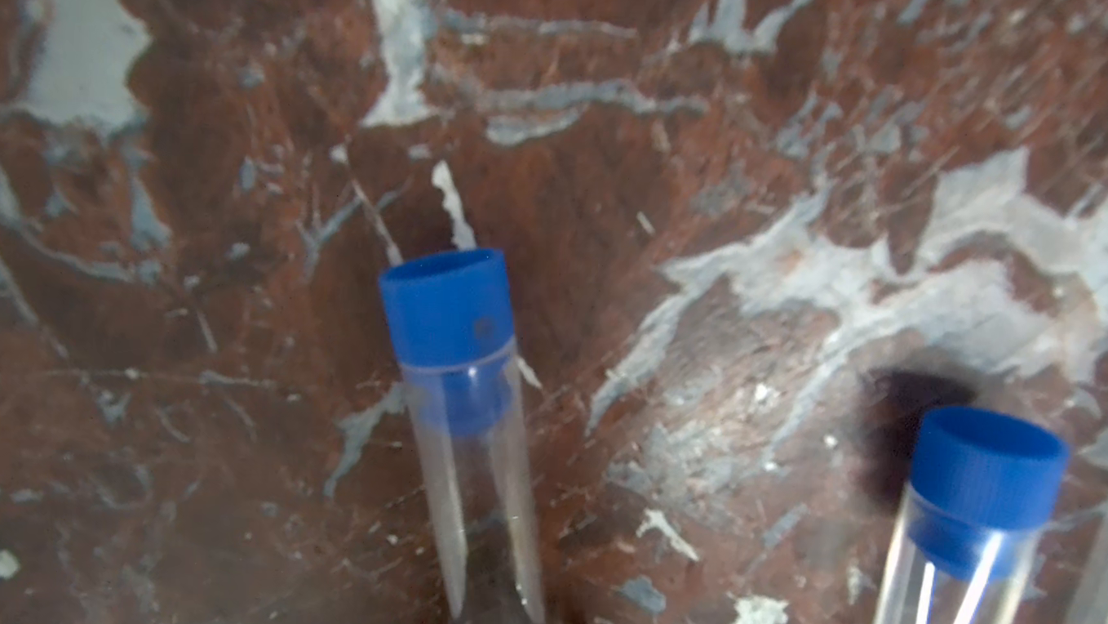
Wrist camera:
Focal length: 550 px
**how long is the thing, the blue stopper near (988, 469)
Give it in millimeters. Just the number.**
22

